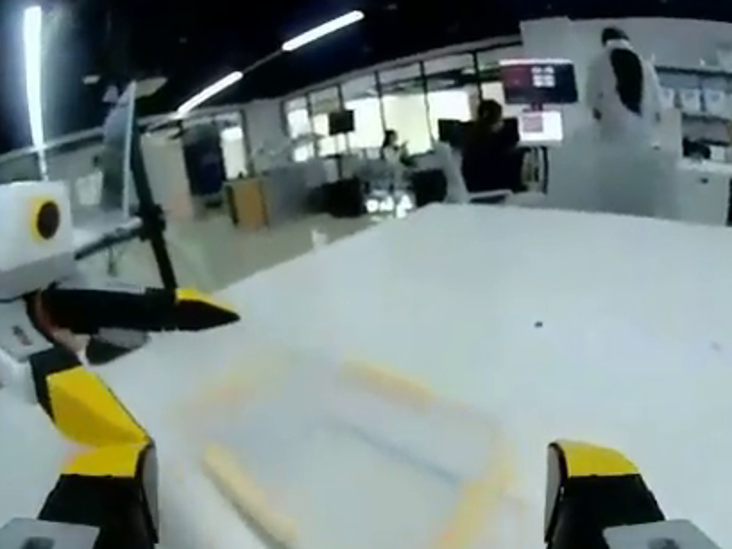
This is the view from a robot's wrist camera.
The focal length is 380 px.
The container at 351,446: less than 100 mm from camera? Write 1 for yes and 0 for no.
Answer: 0
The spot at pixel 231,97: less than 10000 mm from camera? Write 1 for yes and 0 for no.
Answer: 1
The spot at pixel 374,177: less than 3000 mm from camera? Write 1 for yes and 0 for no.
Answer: 0
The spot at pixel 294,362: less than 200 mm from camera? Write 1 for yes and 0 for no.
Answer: 0
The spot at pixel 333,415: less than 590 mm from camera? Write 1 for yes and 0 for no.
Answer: 1
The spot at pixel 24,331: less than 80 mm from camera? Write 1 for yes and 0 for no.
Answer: 0
